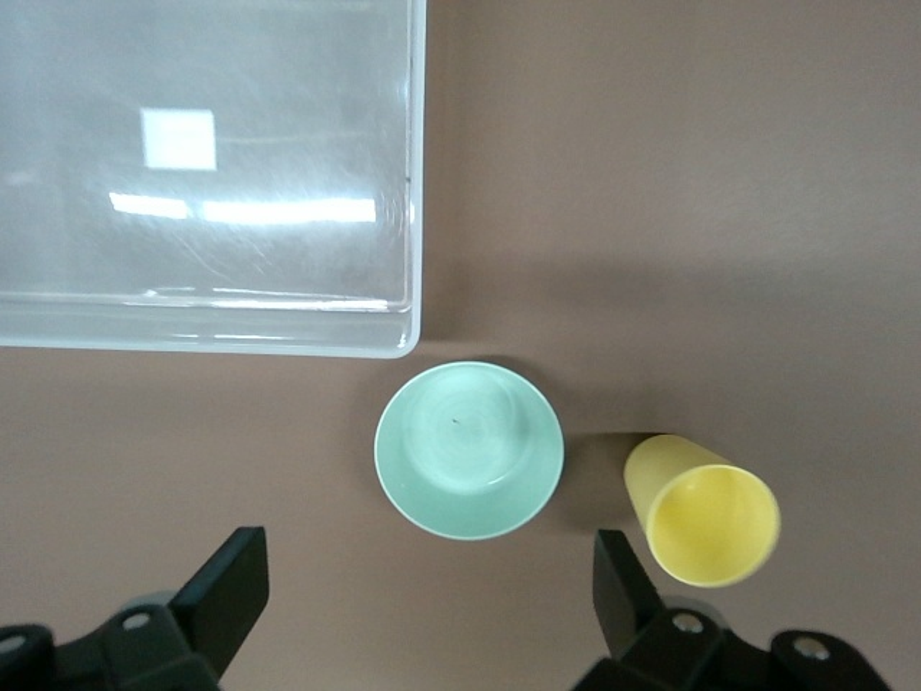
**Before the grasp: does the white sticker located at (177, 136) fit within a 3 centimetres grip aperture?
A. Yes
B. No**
B.

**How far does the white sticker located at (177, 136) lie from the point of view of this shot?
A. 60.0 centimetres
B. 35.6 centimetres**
B.

